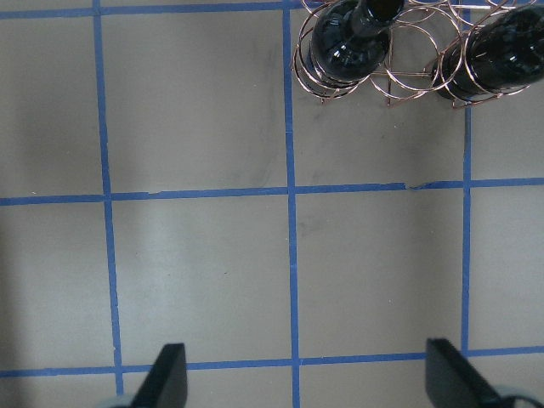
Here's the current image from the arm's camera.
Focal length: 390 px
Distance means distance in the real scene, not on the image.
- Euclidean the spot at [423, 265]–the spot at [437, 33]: 30.9 centimeters
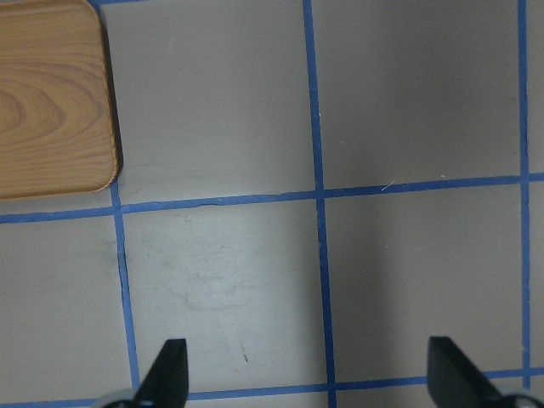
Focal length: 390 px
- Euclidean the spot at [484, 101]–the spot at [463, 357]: 41.0 centimeters
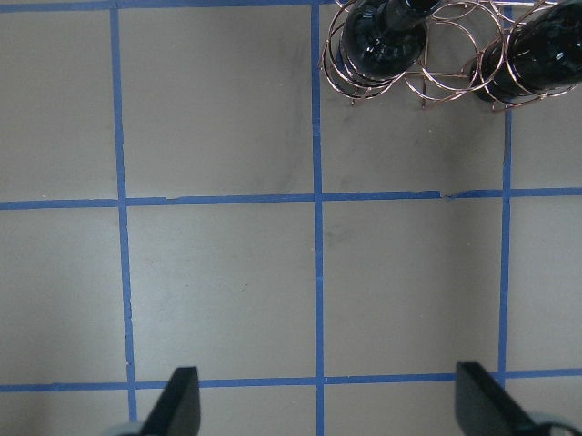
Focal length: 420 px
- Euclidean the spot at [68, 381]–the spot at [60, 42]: 42.9 centimeters
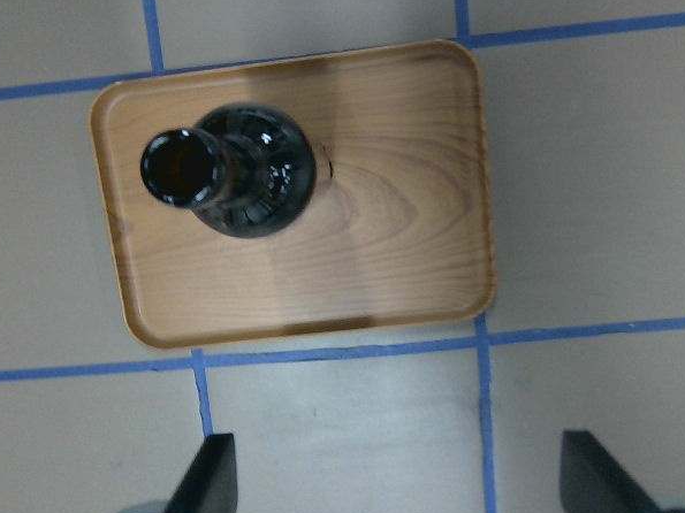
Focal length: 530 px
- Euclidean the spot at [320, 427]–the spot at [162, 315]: 16.7 centimeters
